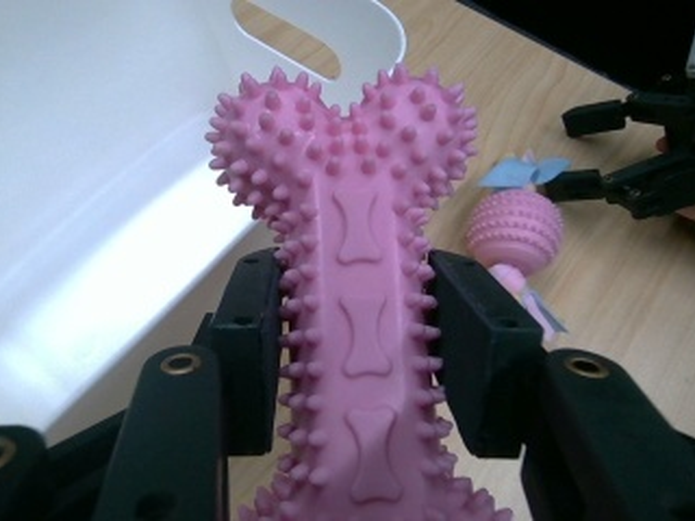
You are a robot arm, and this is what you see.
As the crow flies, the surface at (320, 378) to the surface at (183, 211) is 0.279 metres.
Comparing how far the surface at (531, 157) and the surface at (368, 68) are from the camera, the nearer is the surface at (368, 68).
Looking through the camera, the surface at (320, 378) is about 0.075 metres away.
